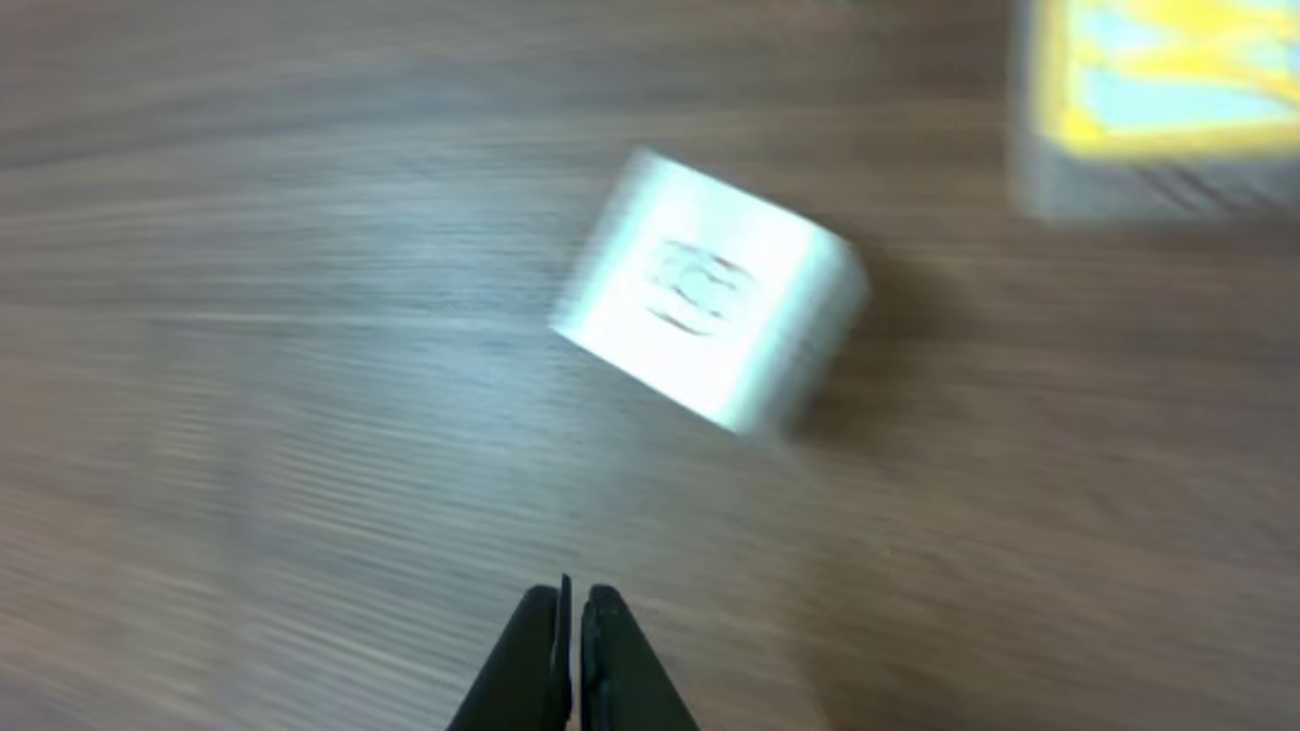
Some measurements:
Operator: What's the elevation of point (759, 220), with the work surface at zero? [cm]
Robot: Measured up from the work surface, point (759, 220) is at 3.1 cm.
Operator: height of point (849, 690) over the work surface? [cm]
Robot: Relative to the work surface, the height of point (849, 690) is 0.0 cm.
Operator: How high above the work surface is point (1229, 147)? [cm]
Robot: Relative to the work surface, the height of point (1229, 147) is 2.9 cm.
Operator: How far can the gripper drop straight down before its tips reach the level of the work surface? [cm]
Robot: To bring its tips level with the work surface, the hand must descend 4.6 cm.
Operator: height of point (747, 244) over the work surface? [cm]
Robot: Relative to the work surface, the height of point (747, 244) is 3.1 cm.
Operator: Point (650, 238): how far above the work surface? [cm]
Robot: Point (650, 238) is 3.1 cm above the work surface.
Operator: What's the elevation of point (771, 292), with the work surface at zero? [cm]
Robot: Measured up from the work surface, point (771, 292) is at 3.1 cm.
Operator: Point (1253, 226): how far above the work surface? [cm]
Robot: Relative to the work surface, the height of point (1253, 226) is 0.0 cm.
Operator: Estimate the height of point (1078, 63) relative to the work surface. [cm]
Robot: Point (1078, 63) is 3.0 cm above the work surface.
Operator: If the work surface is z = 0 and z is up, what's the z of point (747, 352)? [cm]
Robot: Measured up from the work surface, point (747, 352) is at 3.1 cm.
